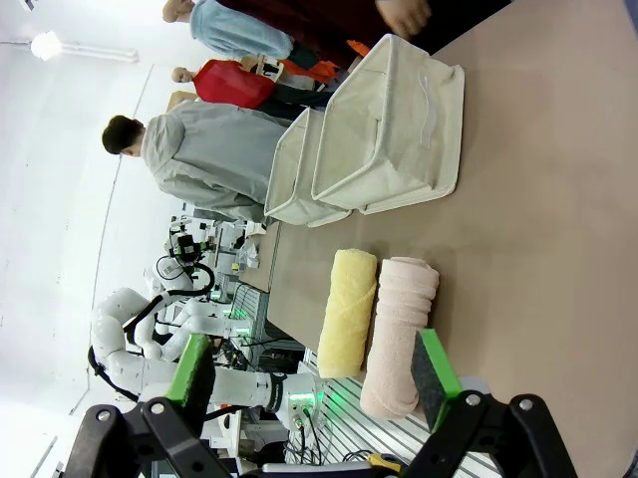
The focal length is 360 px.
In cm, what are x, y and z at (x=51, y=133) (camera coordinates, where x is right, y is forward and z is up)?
(-372.5, 387.1, 154.9)

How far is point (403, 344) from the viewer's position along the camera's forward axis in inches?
17.03

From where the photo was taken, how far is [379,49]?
49.2cm

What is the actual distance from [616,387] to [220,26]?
212.9cm

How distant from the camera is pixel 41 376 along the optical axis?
3.699 metres

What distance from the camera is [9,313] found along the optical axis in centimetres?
356.4

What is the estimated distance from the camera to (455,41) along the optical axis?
1.690ft

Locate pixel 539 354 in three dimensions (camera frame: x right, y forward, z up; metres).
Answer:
(0.222, 0.307, -0.109)

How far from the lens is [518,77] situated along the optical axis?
381mm

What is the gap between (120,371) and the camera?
85.2 cm

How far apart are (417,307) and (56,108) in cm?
553.6

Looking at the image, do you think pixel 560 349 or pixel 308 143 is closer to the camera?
pixel 560 349

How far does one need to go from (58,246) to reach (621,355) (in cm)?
531.0

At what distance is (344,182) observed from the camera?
1.767 ft

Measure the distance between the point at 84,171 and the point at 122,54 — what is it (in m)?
1.721

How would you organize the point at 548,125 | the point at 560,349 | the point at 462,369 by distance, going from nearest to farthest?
the point at 560,349, the point at 548,125, the point at 462,369

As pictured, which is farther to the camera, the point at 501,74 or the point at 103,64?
the point at 103,64

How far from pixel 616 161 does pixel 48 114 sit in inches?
225.44

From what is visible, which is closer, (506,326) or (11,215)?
(506,326)

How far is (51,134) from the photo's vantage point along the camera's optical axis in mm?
3877

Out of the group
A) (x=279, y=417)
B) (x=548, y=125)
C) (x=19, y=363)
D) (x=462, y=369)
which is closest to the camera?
(x=548, y=125)

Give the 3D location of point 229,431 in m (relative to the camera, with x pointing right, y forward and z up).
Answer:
(-0.571, 2.042, -1.183)

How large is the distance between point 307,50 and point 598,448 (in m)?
2.209
